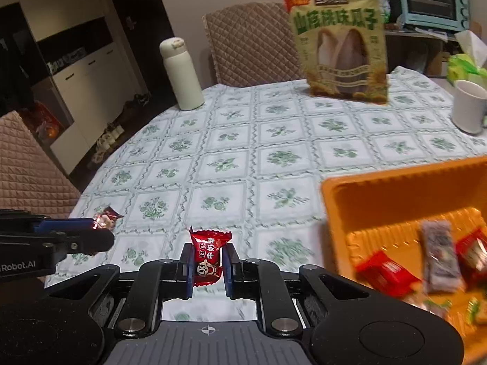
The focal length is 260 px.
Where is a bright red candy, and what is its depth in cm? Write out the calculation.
Pixel: (209, 256)
Opposite edges: (210, 230), (214, 283)
Apparent size = sqrt((214 - 210)**2 + (283 - 230)**2) = 53 px
Real size ~ 2.8 cm
Distance from the camera = focal length * real size / apparent size = 260 * 2.8 / 53 = 13.7 cm
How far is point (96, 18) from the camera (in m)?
2.285
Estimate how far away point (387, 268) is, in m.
0.191
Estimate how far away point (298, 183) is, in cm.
34.7
